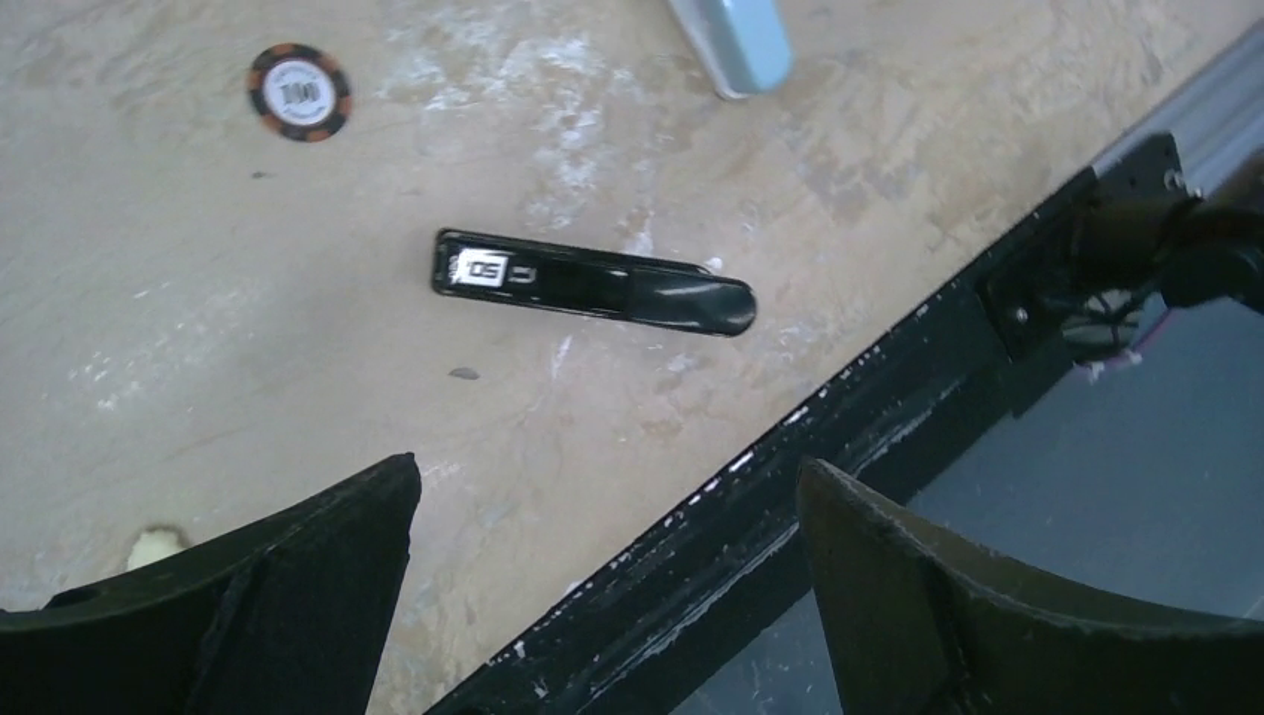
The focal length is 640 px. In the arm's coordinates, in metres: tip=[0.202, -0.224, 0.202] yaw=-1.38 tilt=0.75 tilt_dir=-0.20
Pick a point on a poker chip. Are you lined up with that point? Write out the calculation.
Poker chip: pixel (295, 81)
Where the gripper would land if it went straight down: (493, 352)
Error right in the picture: about -0.082 m
Error up in the picture: about 0.123 m
Picture right, in the arm's axes = (cos(yaw), sin(yaw)) = (cos(-1.38), sin(-1.38)) = (0.190, -0.982)
Picture up, in the arm's axes = (-sin(yaw), cos(yaw)) = (0.982, 0.190)
Move = error right * picture right + error up * picture up = -0.082 * (0.190, -0.982) + 0.123 * (0.982, 0.190) = (0.105, 0.104) m
Goal = tip + move = (0.202, -0.224) + (0.105, 0.104) = (0.307, -0.120) m
Distance to move = sqrt(0.105^2 + 0.104^2) = 0.148 m
Lined up (within 0.02 m)? 0.148 >= 0.02, so no
